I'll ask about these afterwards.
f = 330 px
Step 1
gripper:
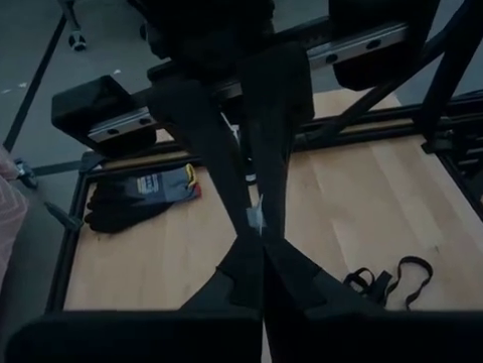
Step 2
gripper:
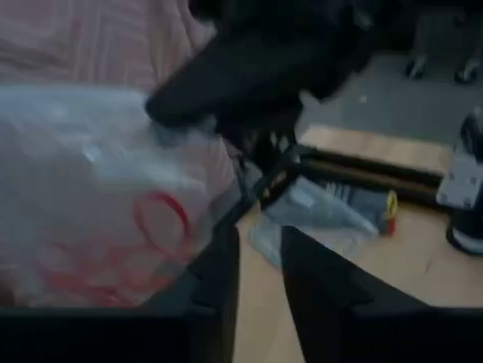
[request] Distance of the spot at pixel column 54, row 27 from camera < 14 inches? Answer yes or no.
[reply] no
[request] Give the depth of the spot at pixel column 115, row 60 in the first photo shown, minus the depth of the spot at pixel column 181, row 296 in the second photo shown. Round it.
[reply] 93 inches
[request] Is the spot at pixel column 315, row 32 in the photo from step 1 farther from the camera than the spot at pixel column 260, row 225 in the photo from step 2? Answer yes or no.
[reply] no
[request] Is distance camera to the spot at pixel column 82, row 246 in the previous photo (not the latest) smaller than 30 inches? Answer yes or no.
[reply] yes
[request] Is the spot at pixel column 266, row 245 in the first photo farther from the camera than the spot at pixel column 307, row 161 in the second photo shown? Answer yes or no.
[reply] no
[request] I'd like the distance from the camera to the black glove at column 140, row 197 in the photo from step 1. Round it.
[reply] about 25 inches
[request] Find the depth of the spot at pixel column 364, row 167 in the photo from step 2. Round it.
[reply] about 25 inches
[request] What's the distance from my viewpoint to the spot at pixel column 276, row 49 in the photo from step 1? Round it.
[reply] about 6 inches
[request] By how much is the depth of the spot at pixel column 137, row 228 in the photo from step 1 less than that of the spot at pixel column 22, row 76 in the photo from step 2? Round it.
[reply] 7 inches
